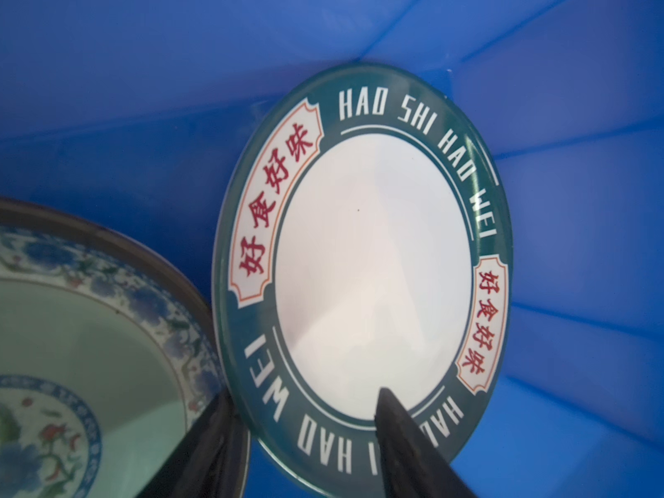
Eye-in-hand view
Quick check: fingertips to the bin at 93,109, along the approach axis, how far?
Along where the gripper points, the separation between its tips and the bin at 93,109 is 4.7 cm.
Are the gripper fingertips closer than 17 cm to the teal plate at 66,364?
yes
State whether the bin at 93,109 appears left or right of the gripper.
Horizontally, the bin at 93,109 is offset from the gripper to the left.
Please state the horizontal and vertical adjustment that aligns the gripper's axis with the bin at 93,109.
To center the bin at 93,109 on the tool axis, the gripper moves 7.3 cm left and 8.3 cm up.
